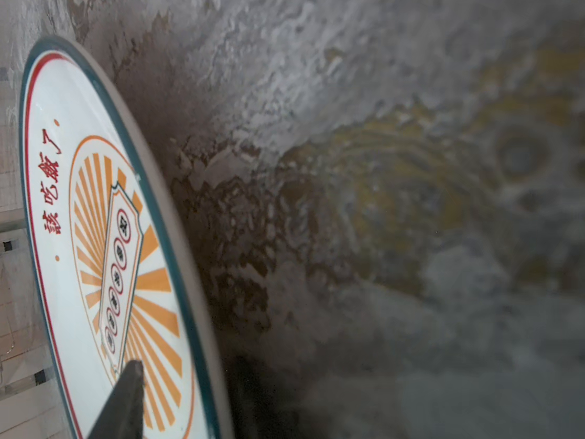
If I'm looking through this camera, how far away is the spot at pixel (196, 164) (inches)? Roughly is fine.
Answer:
~4 in
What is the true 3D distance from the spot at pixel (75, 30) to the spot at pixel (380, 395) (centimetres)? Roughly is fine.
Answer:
~17 cm
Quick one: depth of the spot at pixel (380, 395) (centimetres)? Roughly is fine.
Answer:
~7 cm
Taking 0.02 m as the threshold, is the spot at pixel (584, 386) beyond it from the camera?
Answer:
yes
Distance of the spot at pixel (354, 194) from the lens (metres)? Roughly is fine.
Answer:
~0.07 m
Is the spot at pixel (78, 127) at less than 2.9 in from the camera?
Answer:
no
